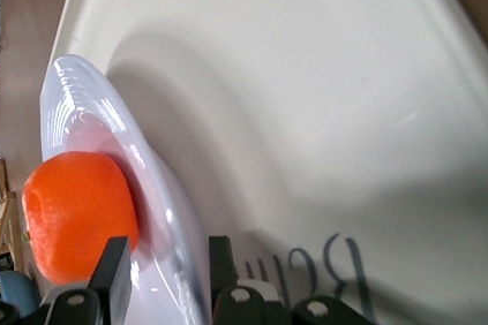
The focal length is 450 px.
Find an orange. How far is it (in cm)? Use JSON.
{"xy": [80, 221], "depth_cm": 20.8}
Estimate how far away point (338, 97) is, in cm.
12.4
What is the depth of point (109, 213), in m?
0.21
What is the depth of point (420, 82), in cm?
10.3
